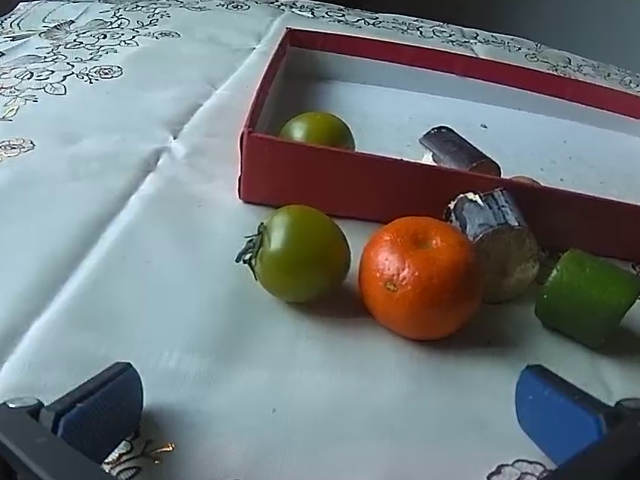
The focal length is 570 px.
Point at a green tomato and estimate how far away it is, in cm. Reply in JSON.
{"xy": [297, 252], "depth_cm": 19.2}
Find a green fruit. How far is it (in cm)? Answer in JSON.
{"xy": [588, 294], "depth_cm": 19.4}
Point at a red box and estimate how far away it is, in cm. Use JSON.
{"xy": [609, 160], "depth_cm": 36.9}
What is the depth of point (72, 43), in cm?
43.0
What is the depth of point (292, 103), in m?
0.353
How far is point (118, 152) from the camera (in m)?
0.280
